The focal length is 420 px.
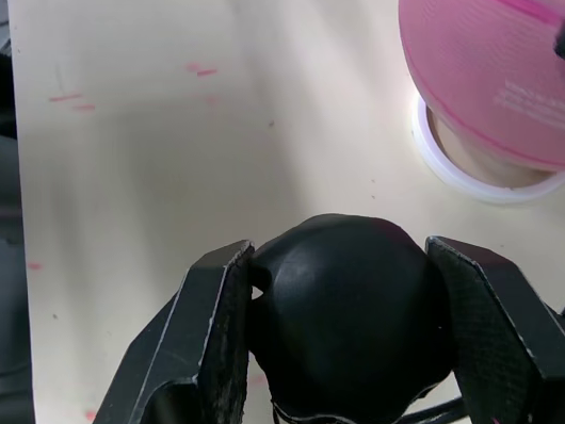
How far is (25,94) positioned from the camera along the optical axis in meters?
0.299

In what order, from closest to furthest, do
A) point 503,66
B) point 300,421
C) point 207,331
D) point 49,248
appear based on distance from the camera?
1. point 207,331
2. point 300,421
3. point 503,66
4. point 49,248

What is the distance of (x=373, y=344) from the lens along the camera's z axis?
77 mm

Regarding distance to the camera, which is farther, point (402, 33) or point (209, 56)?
point (209, 56)

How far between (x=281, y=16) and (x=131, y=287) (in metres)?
0.221

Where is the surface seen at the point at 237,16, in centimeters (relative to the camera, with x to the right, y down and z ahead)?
(-3.4, -14.6, 31.5)

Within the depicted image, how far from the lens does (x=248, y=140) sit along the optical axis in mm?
283

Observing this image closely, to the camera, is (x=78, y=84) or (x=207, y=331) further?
(x=78, y=84)

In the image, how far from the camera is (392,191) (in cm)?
27.2

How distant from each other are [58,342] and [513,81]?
0.281 metres

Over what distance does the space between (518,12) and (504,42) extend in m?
0.012

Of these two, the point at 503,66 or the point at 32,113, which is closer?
the point at 503,66

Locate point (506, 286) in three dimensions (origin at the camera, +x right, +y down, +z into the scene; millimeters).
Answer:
(37, 12, 66)

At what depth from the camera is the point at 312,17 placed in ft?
1.028

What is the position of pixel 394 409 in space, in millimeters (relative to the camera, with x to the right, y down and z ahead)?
(21, 38, 76)

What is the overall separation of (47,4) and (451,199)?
330 mm

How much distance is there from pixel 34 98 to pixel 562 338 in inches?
13.27

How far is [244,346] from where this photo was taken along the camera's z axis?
0.275 ft

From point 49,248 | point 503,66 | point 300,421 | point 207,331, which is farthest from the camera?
point 49,248

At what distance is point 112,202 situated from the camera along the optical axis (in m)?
0.272

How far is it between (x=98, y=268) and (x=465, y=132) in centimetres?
23.0

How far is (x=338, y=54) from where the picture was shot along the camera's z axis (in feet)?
0.996

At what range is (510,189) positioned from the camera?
0.890ft
